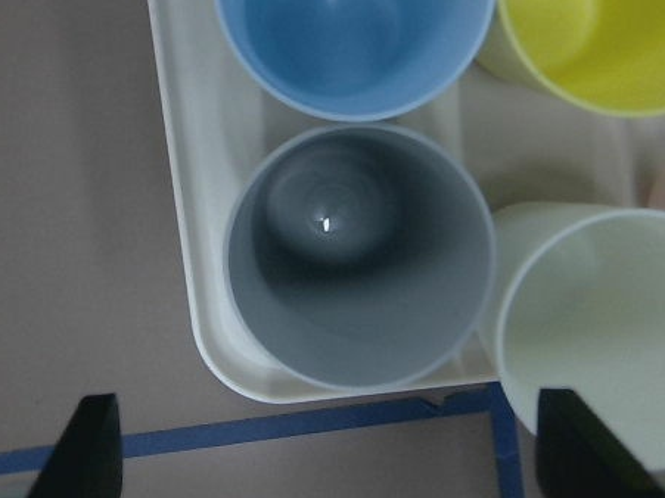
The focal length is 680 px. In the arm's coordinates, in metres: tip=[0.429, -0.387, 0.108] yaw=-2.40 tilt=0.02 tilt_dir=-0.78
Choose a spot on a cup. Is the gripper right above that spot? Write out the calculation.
Cup: at (361, 257)
Spot straight below the gripper: (312, 337)
Error right in the image ≈ 0.021 m
Error up in the image ≈ 0.013 m
Image right, in the arm's axes = (cos(yaw), sin(yaw)) = (cos(-2.40), sin(-2.40)) = (-0.737, -0.675)
Image up, in the arm's axes = (-sin(yaw), cos(yaw)) = (0.675, -0.737)
Move = error right · image right + error up · image up = 0.021 · (-0.737, -0.675) + 0.013 · (0.675, -0.737) = (-0.007, -0.024) m
Target = tip + move = (0.429, -0.387) + (-0.007, -0.024) = (0.422, -0.411) m
Length of the move = √((-0.007)² + (-0.024)²) = 0.025 m
Lined up (within 0.02 m)? 0.025 ≥ 0.02, so no
